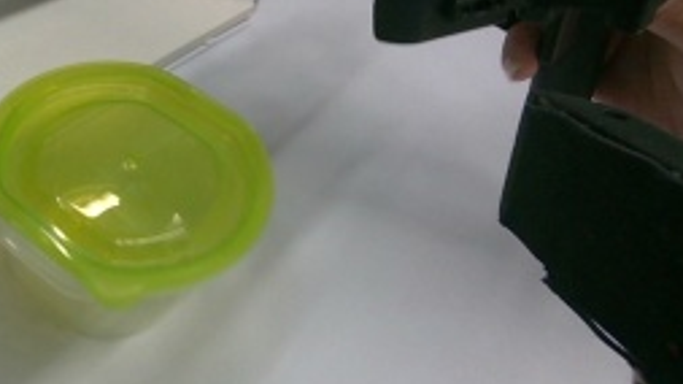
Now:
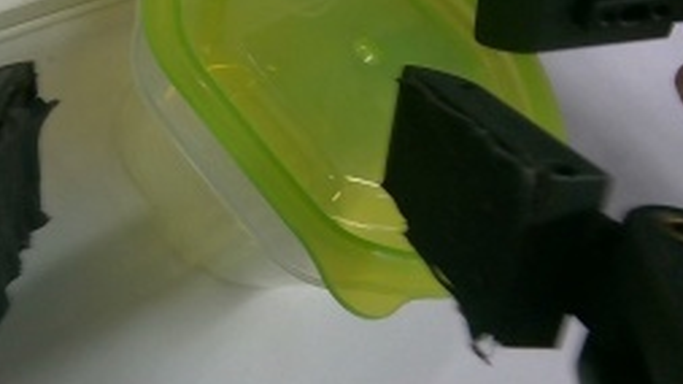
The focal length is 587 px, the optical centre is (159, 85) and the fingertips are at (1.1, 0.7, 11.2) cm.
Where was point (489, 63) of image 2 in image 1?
[226, 147]
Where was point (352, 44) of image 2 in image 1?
[121, 163]
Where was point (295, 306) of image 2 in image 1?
[156, 342]
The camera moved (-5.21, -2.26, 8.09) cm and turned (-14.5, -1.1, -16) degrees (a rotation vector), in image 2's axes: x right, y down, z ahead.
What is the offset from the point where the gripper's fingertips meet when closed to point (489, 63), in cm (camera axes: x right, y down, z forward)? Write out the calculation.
Match in image 1: (226, 147)
Lens distortion: small
With the camera's turn undone = (226, 147) rotated by (14.5, 1.1, 16) degrees = (238, 17)
Disparity in x = 238 − 489 = -251 px
Pixels from centre = 238 − 159 = 79 px
Depth = (focal length × move right − pixels from centre × move ahead) ÷ disparity = (587 × (-5.21) − 79 × 8.09) ÷ (-251) = (-3058.27 − 639.11) ÷ (-251) = -3697.38 ÷ (-251) = 14.7 cm
Right of the camera = (x − centre x) × depth ÷ focal length = (489 − 159) × 14.7 ÷ 587 = 8.3 cm
Down from the camera = (y − centre y) × depth ÷ focal length = (63 − 85) × 14.7 ÷ 587 = -0.6 cm
From the fingertips = (right, down, depth) − fingertips = (8.3, -0.6, 14.7) − (1.1, 0.7, 11.2) = (7.2, -1.3, 3.5) cm
Would closing now pinch that exact spot? no
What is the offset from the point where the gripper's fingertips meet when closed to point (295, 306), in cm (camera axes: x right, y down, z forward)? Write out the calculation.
Match in image 1: (156, 342)
Lens distortion: small
With the camera's turn undone = (156, 342) rotated by (14.5, 1.1, 16) degrees = (121, 173)
Disparity in x = 121 − 295 = -174 px
Pixels from centre = 121 − 159 = -38 px
Depth = (focal length × move right − pixels from centre × move ahead) ÷ disparity = (587 × (-5.21) − (-38) × 8.09) ÷ (-174) = (-3058.27 − (-307.42)) ÷ (-174) = -2750.85 ÷ (-174) = 15.8 cm
Right of the camera = (x − centre x) × depth ÷ focal length = (295 − 159) × 15.8 ÷ 587 = 3.7 cm
Down from the camera = (y − centre y) × depth ÷ focal length = (306 − 85) × 15.8 ÷ 587 = 5.9 cm
From the fingertips = (right, down, depth) − fingertips = (3.7, 5.9, 15.8) − (1.1, 0.7, 11.2) = (2.6, 5.2, 4.6) cm
Would closing now pinch that exact spot? no
